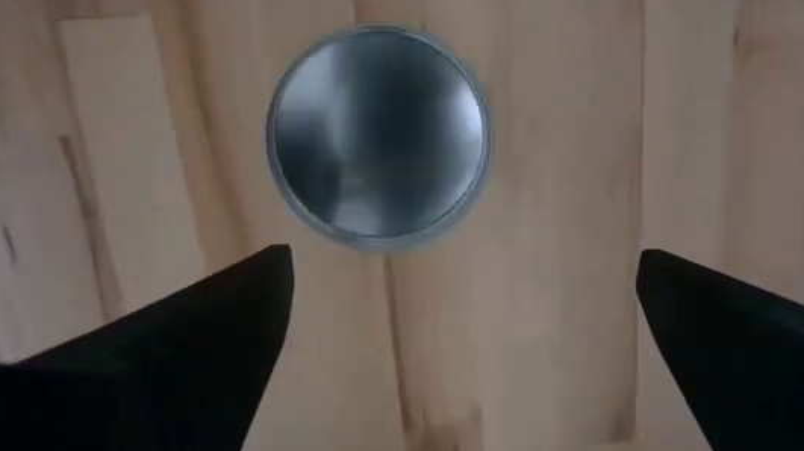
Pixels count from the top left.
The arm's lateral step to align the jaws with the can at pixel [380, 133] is 0.026 m to the left.
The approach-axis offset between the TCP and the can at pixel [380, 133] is 0.044 m.
